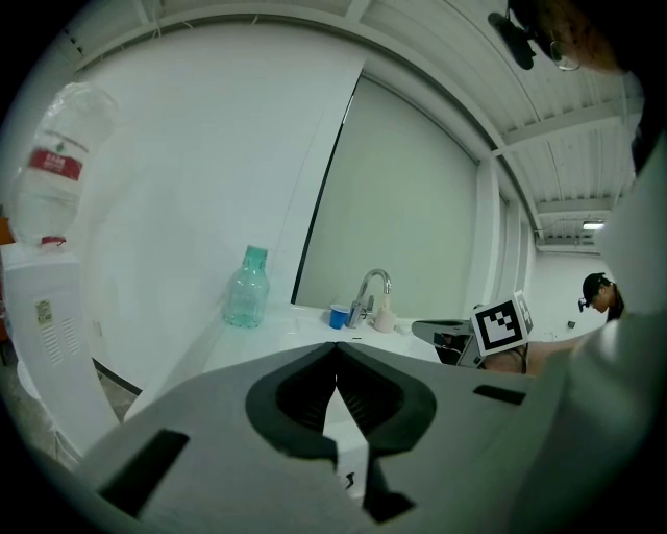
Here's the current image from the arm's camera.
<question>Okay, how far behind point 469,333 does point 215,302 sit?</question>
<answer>33.2 cm</answer>
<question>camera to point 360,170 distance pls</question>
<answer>79.7 cm</answer>
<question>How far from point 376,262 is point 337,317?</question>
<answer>42.9 cm</answer>
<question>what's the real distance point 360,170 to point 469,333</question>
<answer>89.2 cm</answer>
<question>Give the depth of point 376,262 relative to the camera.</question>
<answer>86.0 cm</answer>
